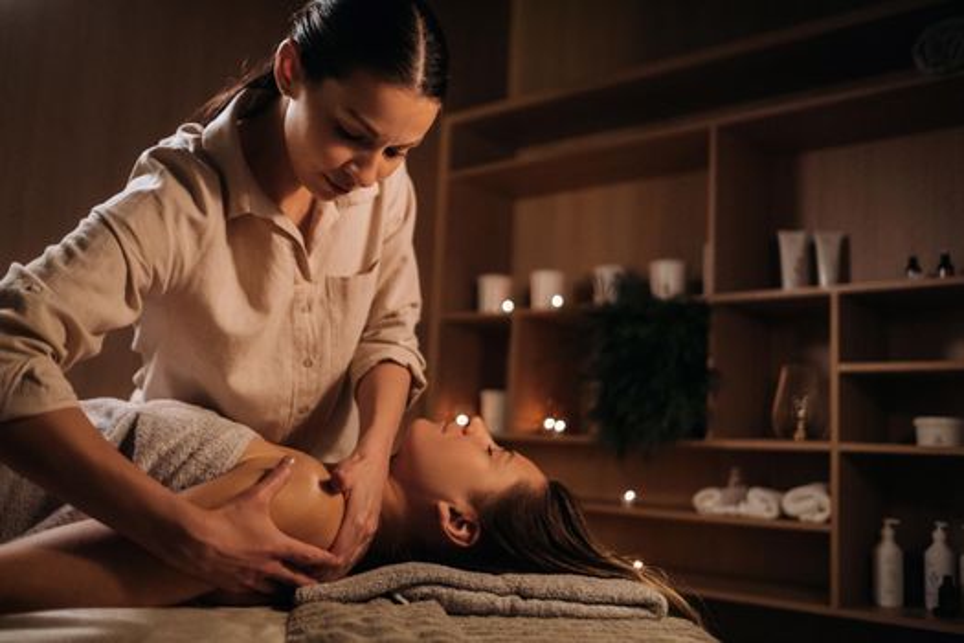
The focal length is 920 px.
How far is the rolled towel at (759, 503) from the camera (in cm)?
269.3
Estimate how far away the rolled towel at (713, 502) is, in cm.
280.7
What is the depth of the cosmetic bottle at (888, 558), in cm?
249.4
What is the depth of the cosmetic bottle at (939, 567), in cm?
244.9
